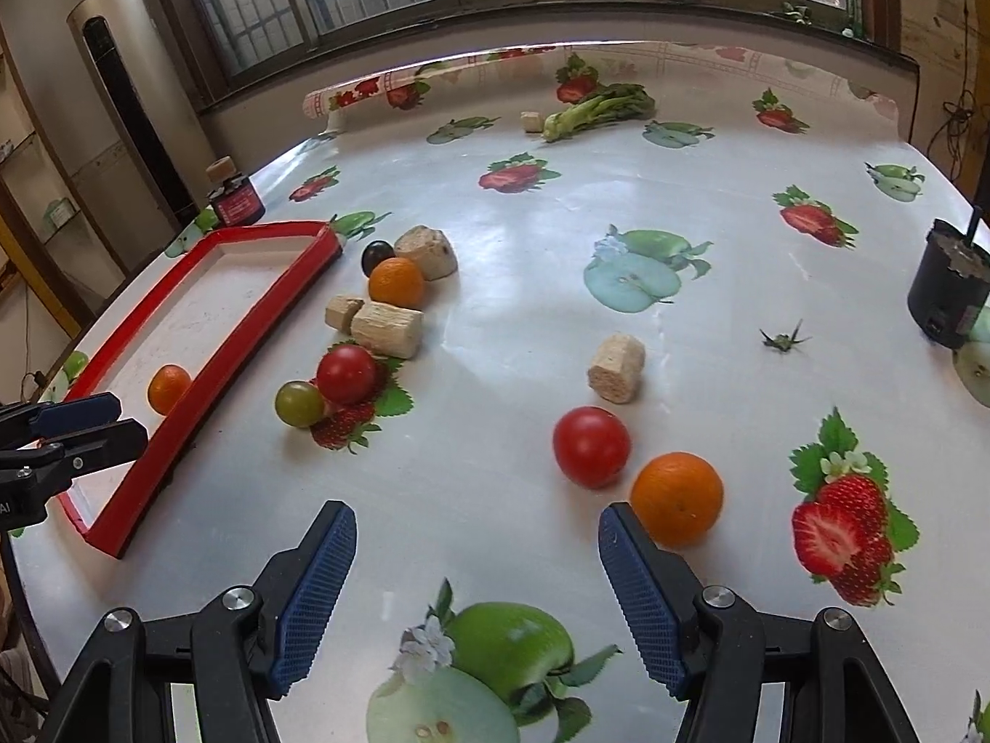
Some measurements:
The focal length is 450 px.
Q: Does `assert z(the cork lid) <= z(the pale beige chunk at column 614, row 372)` pass, with z the distance along the camera's optical axis?
[1] no
[2] yes
A: [1] no
Q: Reading the photo row by row from the bottom, which of the red tomato at column 590, row 441 or the cork lid would you reach first?
[1] the red tomato
[2] the cork lid
A: [1] the red tomato
Q: From the camera's view, does putting your hand on the right side of the cork lid and pushing move the cork lid toward the pale beige chunk?
[1] yes
[2] no
A: [2] no
Q: To protect a centred gripper from the cork lid, on which side should a bumper pad go, right or left?
[1] right
[2] left
A: [2] left
